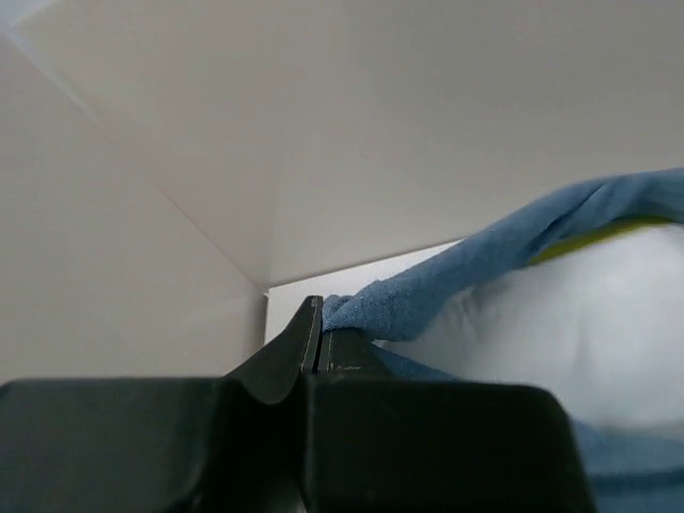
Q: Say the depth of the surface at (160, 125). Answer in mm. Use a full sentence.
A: Looking through the camera, the surface at (160, 125) is about 523 millimeters away.
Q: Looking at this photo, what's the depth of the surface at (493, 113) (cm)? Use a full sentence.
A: The distance from the camera to the surface at (493, 113) is 52.5 centimeters.
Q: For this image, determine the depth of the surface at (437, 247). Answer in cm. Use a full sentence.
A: From the lens, the surface at (437, 247) is about 74.3 centimeters away.
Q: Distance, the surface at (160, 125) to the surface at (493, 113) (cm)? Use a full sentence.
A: In the real scene, the surface at (160, 125) and the surface at (493, 113) are separated by 41.8 centimeters, point to point.
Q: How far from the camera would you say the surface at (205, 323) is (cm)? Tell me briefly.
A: The surface at (205, 323) is at a depth of 63.9 centimeters.
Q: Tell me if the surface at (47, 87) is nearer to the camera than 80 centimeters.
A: Yes.
